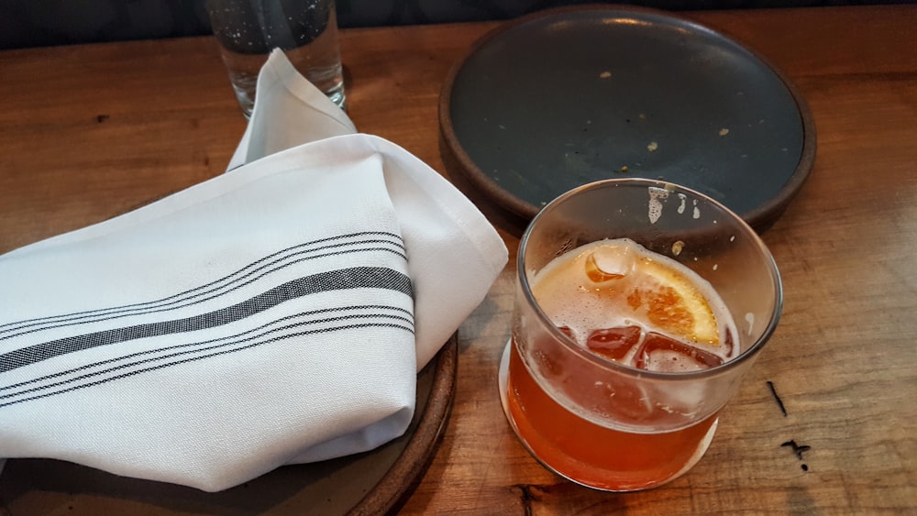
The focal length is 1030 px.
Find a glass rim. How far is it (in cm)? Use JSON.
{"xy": [630, 368], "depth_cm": 29.6}
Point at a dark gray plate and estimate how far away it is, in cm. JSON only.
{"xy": [624, 113], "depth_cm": 46.0}
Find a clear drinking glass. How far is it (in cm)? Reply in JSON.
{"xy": [610, 393], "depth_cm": 31.0}
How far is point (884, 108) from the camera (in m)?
0.474
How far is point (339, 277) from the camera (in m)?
0.334
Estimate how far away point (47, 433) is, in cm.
30.7
